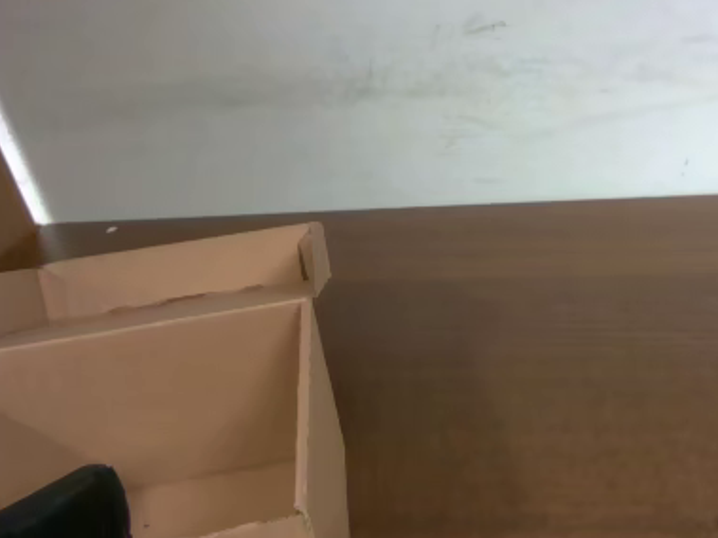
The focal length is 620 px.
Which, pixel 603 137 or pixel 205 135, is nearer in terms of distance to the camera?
pixel 603 137

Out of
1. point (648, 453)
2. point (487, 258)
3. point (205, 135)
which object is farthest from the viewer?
point (205, 135)

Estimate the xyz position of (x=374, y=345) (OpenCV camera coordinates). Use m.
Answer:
(0.011, 0.052, 0.420)

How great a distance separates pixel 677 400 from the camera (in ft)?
1.072

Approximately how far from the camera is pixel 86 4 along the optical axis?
0.620 meters

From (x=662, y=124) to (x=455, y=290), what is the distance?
0.264 meters

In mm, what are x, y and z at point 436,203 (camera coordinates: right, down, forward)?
(81, -67, 631)

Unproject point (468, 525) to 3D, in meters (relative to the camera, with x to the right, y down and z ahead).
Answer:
(0.052, 0.121, 0.283)

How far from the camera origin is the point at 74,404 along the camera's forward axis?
32.3 centimetres

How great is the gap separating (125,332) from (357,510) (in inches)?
5.54

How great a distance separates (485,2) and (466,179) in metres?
0.165

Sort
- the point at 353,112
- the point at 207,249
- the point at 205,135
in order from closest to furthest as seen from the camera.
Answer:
the point at 207,249, the point at 353,112, the point at 205,135

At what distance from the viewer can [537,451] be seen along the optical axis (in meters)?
0.314

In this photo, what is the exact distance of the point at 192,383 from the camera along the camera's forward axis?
32.1 centimetres

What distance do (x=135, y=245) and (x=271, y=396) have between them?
0.400 metres

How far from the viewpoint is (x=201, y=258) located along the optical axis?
0.447 meters

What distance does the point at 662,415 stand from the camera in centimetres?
31.9

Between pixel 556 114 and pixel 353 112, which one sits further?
pixel 353 112

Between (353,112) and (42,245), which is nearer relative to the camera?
(353,112)

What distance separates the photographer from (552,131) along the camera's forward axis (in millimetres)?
568

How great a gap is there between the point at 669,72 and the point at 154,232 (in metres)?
0.540

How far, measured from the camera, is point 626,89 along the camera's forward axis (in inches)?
20.95

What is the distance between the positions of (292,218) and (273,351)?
36.1 cm
